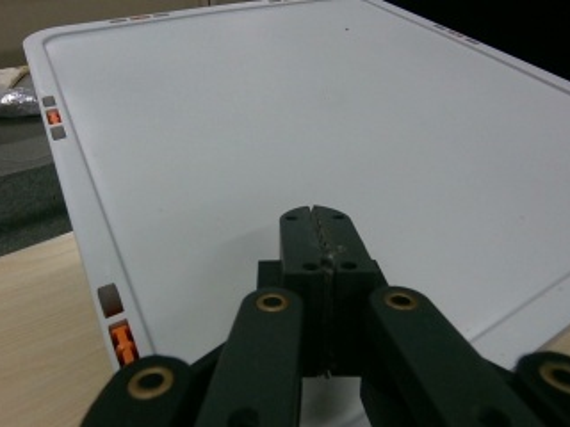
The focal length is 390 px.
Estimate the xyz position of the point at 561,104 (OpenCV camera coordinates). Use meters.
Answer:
(0.134, -0.053, 0.187)

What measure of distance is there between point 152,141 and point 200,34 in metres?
0.109

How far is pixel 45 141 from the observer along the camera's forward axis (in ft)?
4.728

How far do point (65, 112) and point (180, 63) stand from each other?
2.59 inches

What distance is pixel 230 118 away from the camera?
0.163 metres

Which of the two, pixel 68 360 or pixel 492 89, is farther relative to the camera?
pixel 68 360

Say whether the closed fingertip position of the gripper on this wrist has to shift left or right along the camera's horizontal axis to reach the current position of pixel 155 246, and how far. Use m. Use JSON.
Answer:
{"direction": "left", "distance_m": 0.040}

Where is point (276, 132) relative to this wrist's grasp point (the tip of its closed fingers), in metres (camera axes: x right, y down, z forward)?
(-0.012, -0.041, 0.045)

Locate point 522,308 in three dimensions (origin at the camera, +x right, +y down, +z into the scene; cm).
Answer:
(5.4, 2.2, 8.8)

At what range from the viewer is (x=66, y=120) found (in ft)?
0.498

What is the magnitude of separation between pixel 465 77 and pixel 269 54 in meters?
0.105

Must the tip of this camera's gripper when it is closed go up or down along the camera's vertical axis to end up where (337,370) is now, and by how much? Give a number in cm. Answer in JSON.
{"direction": "down", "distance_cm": 2.4}

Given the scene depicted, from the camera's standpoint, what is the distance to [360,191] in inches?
4.98

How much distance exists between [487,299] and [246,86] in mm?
141

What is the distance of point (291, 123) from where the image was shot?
0.163 meters

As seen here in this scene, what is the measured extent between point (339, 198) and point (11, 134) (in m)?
1.733

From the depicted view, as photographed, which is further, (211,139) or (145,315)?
(211,139)

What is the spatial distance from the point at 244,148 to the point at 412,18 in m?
0.186

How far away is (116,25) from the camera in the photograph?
0.229 m

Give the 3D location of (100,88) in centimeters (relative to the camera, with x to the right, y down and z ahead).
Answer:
(-8.4, -5.7, 17.4)

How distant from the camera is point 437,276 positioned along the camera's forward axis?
3.69 inches

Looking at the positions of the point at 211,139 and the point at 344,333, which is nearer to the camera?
the point at 344,333

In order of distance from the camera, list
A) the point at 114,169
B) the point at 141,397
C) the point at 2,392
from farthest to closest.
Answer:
the point at 2,392 → the point at 114,169 → the point at 141,397

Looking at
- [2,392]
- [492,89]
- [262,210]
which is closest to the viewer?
[262,210]

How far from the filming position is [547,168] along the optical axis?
5.89 inches

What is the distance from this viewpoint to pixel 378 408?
0.068m

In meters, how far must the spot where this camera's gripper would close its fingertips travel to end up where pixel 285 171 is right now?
0.034
